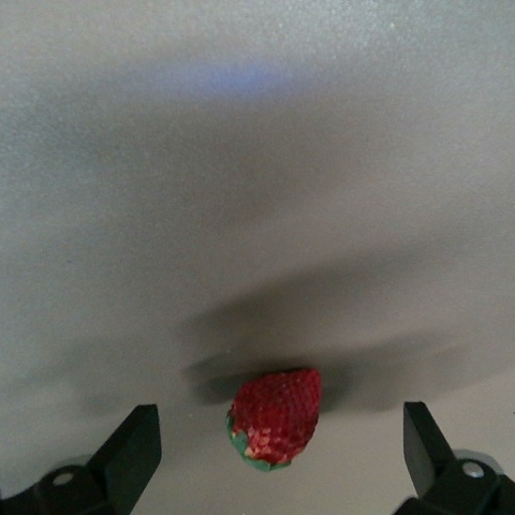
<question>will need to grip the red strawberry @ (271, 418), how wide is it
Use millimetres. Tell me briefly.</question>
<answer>A grasp on the red strawberry @ (271, 418) requires a jaw opening of about 33 mm.</answer>
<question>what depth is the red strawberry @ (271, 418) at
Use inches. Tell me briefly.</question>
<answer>The red strawberry @ (271, 418) lies at roughly 5.7 in from the camera.</answer>
